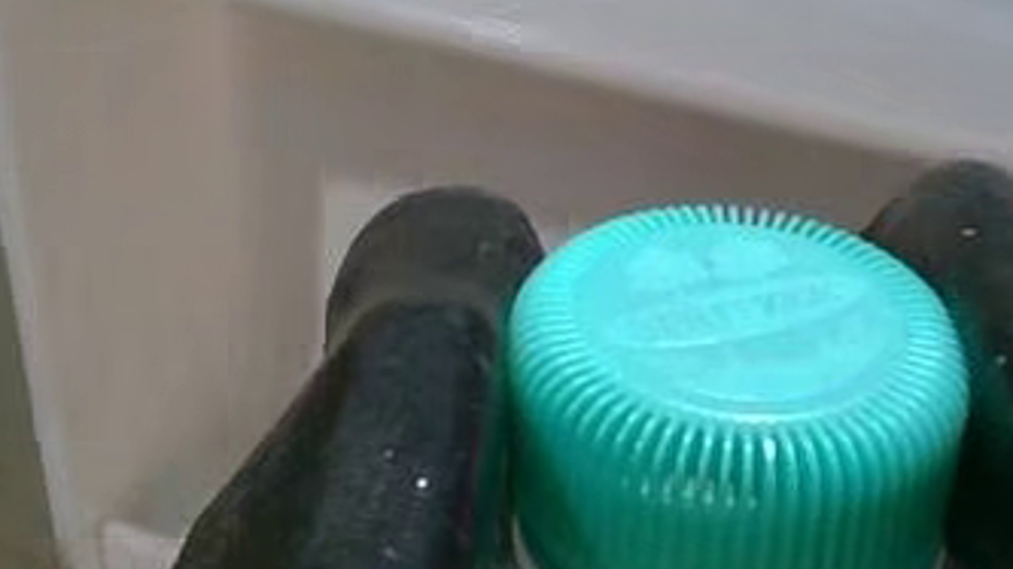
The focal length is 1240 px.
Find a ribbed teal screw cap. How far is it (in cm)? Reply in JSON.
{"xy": [734, 381], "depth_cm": 7.2}
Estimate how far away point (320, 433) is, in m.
0.065
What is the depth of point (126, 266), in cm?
40.2
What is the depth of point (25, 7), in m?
0.338
